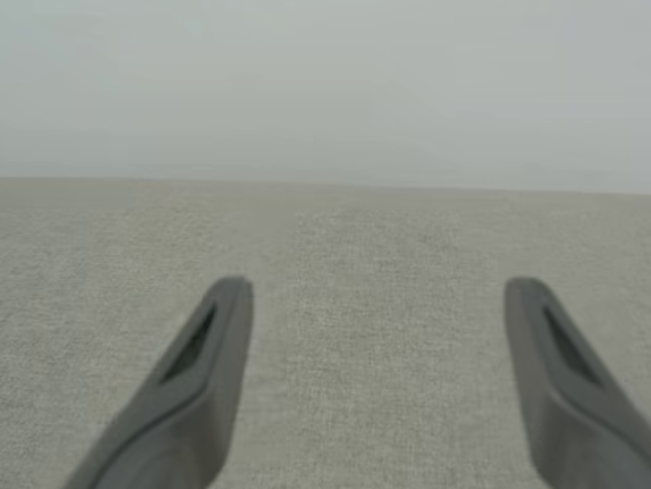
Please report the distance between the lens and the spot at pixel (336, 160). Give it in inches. About 26.4in.
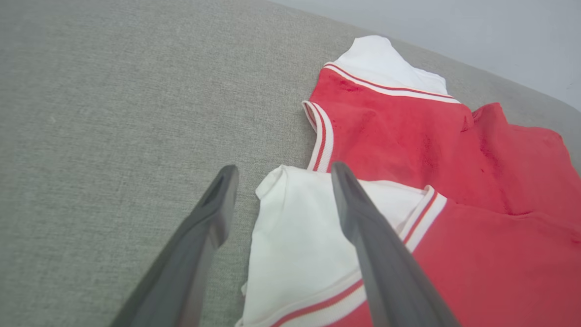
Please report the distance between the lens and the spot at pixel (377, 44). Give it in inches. About 11.4in.
